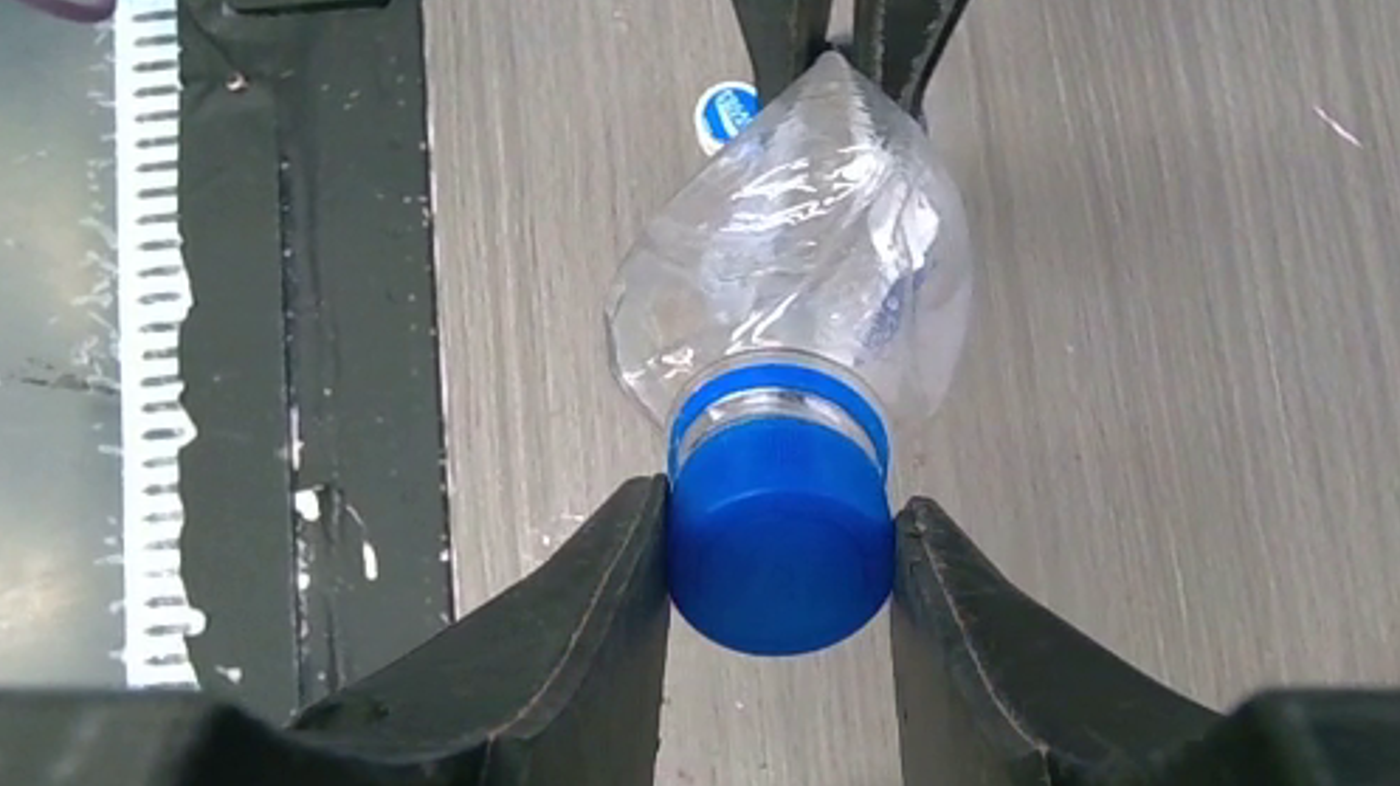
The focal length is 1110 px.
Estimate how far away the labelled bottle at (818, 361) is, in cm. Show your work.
Real size ≈ 5.8 cm
Edges: (609, 299), (941, 398)
Size in the image = √((941 - 609)² + (398 - 299)²) = 346 px
Distance from the camera = focal length · real size / size in the image = 1110 · 5.8 / 346 = 18.6 cm
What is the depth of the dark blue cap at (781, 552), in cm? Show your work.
Real size ≈ 3.0 cm
Edges: (781, 418), (781, 655)
Size in the image = 655 - 418 = 237 px
Distance from the camera = focal length · real size / size in the image = 1110 · 3.0 / 237 = 14.1 cm
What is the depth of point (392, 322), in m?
0.441
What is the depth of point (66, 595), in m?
0.427
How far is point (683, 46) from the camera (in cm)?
45.5
